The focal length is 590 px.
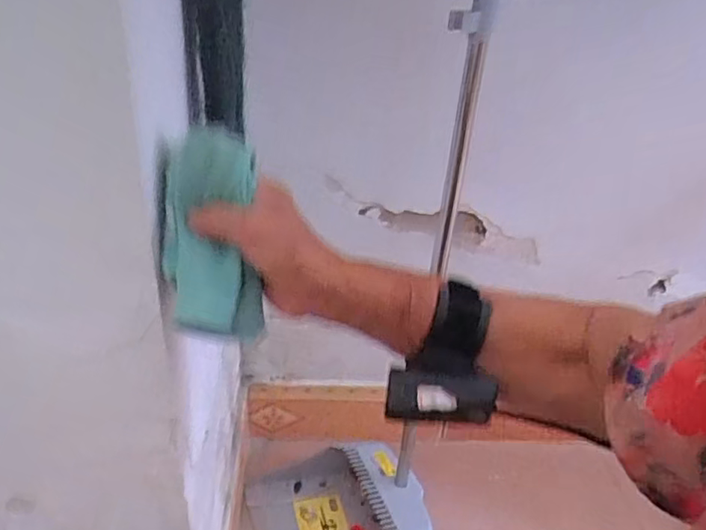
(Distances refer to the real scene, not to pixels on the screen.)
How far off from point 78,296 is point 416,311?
0.819ft

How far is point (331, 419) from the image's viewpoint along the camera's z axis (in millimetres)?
1015

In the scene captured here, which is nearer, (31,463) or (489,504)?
(31,463)

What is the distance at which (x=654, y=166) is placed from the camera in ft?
2.768

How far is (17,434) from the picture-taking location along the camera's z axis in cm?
46.5

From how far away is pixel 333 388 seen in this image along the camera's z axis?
3.261ft

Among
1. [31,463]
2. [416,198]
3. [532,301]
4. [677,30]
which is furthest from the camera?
[416,198]

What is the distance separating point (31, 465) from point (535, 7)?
24.60 inches

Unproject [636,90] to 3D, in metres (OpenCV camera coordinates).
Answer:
(0.340, -0.208, 0.754)

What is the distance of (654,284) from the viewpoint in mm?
945

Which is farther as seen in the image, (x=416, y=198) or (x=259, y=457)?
(x=259, y=457)

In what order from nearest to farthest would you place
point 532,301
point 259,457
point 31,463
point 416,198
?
point 532,301, point 31,463, point 416,198, point 259,457

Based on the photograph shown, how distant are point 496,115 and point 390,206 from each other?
0.205m

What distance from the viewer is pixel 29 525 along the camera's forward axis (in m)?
0.519

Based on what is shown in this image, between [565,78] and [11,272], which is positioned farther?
[565,78]

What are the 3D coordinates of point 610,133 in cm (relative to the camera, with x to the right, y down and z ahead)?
(32.7, -16.6, 79.6)

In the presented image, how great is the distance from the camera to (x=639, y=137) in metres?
0.808

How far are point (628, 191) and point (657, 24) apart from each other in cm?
24.6

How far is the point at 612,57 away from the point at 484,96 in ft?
0.496

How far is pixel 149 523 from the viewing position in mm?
526

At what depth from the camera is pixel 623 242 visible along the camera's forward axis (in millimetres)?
917

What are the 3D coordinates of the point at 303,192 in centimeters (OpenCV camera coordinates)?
(-7.3, -10.1, 85.0)

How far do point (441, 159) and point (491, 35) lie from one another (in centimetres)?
23.2
